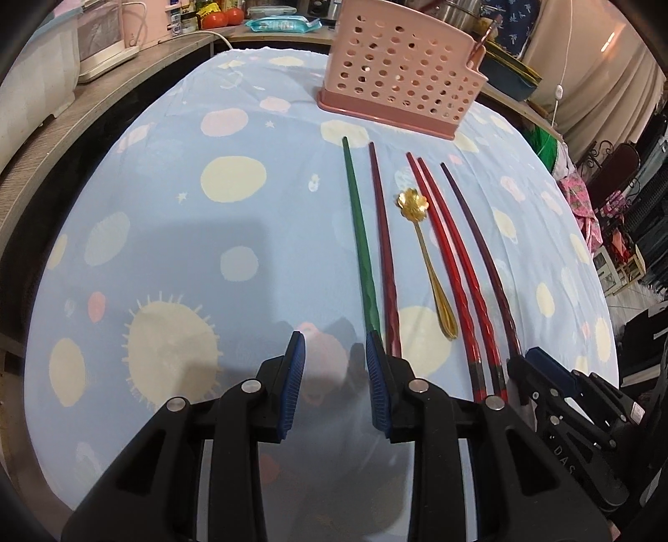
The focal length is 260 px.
Straight-line distance, the spot at <401, 422> to the spot at <519, 406>? Answer in millimetres. Just the number. 146
Which sits further from the lens, the spot at <428, 110> or the spot at <519, 406>? spot at <428, 110>
is the spot at <401, 422> behind the spot at <355, 302> depth-wise
Return a boolean. False
